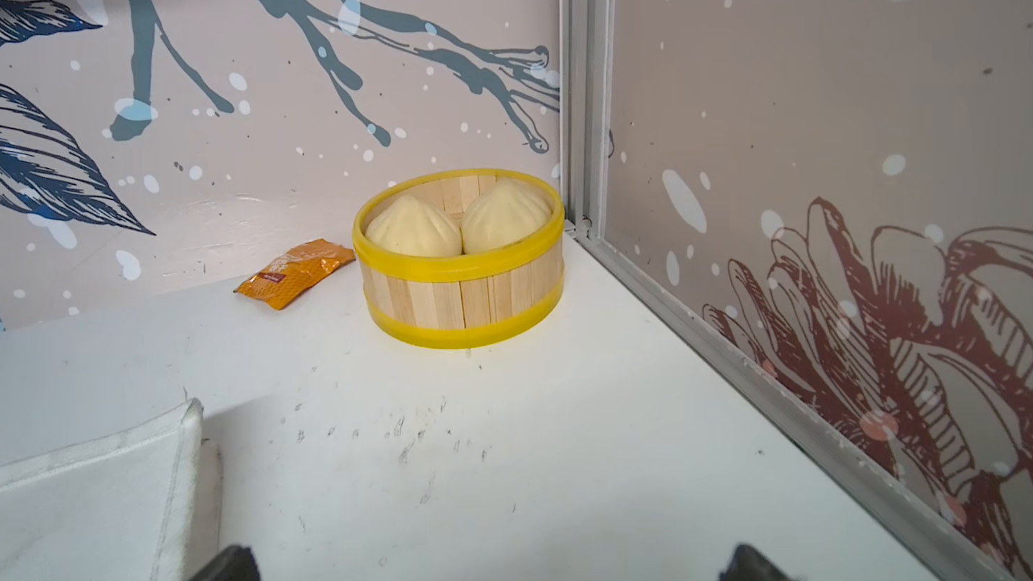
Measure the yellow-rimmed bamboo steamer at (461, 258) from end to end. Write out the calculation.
Real size ≈ 14.6 cm
Edge pixels: (362, 273), (561, 244)
Apparent size = √((561 − 362)² + (273 − 244)²) = 201 px
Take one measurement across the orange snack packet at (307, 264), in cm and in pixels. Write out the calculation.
Real size ≈ 9.1 cm
Edge pixels: (256, 299), (336, 245)
Apparent size = √((336 − 256)² + (299 − 245)²) = 97 px
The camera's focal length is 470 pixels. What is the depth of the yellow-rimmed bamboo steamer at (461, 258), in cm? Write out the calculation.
Depth = focal length × real size ÷ apparent size = 470 × 14.6 ÷ 201 = 34.1 cm
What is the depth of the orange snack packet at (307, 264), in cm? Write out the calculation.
Depth = focal length × real size ÷ apparent size = 470 × 9.1 ÷ 97 = 44.1 cm
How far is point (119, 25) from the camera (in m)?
0.40
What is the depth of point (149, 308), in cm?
42.1
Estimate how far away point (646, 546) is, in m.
0.21
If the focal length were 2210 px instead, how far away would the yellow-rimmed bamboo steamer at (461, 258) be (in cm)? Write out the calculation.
Depth = focal length × real size ÷ apparent size = 2210 × 14.6 ÷ 201 = 160.5 cm
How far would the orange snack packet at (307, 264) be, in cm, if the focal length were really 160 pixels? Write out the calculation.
Depth = focal length × real size ÷ apparent size = 160 × 9.1 ÷ 97 = 15.0 cm
